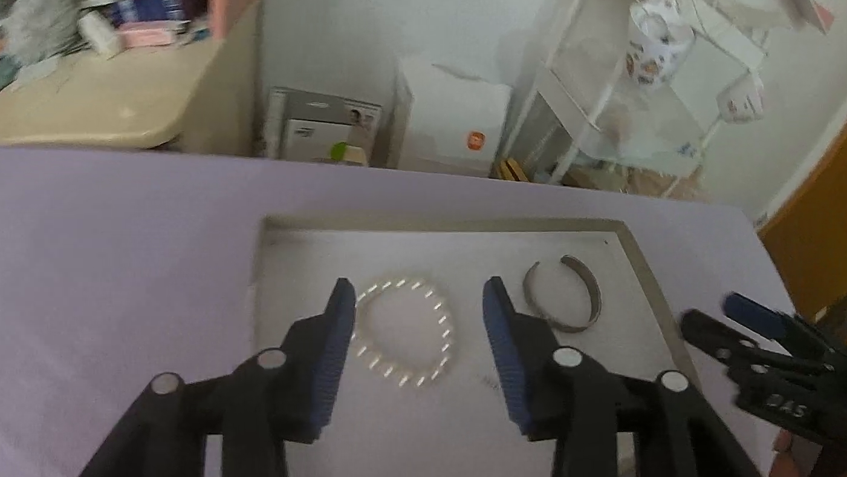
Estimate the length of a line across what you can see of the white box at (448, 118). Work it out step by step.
Real size: about 23.4 cm
Edges: (394, 111), (502, 126)
Apparent size = sqrt((502 - 394)^2 + (126 - 111)^2) = 109 px
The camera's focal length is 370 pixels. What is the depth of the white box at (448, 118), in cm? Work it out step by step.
Depth = focal length * real size / apparent size = 370 * 23.4 / 109 = 79.4 cm
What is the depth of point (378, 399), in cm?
17.7
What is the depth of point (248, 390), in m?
0.063
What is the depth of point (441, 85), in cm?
72.2
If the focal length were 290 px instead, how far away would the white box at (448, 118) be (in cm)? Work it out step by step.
Depth = focal length * real size / apparent size = 290 * 23.4 / 109 = 62.3 cm
